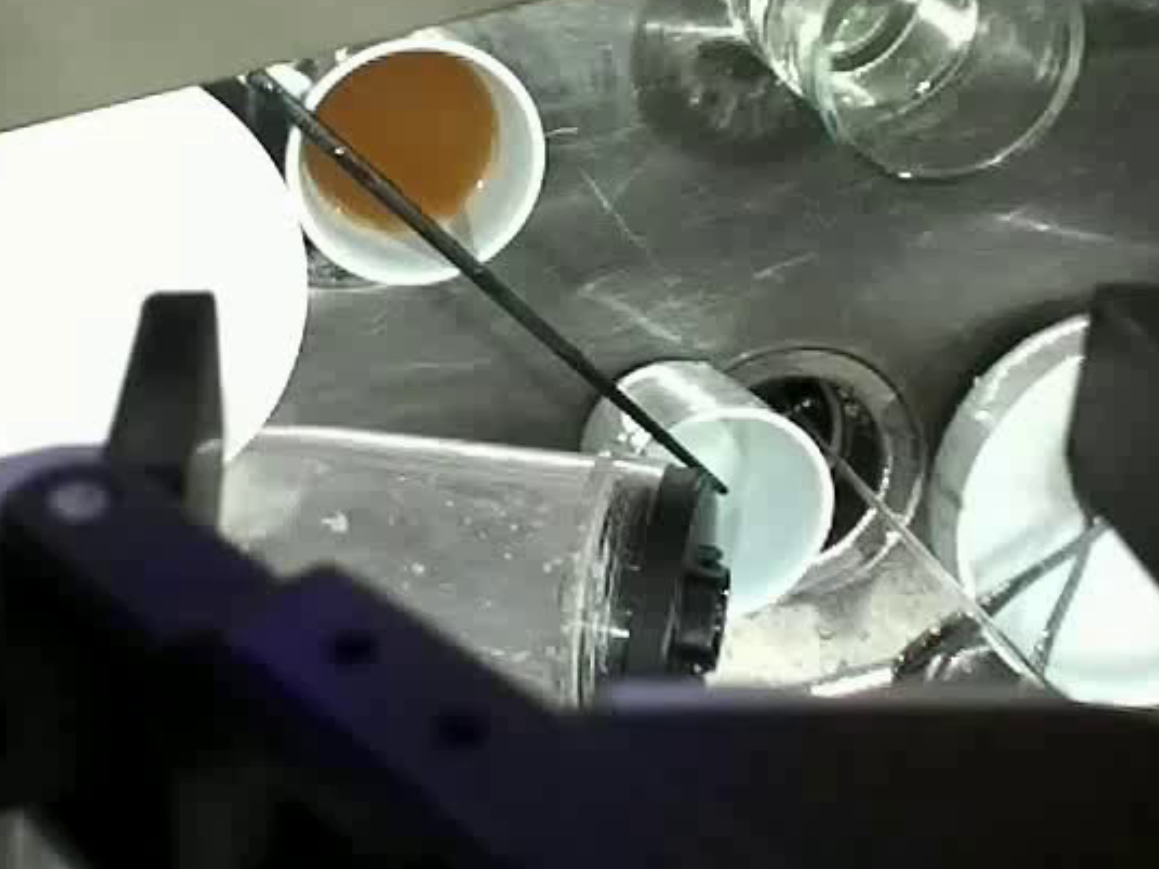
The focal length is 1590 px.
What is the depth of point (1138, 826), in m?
0.086
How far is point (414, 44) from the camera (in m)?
0.533
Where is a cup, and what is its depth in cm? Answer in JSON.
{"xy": [366, 243], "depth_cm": 55.4}
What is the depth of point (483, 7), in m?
0.405
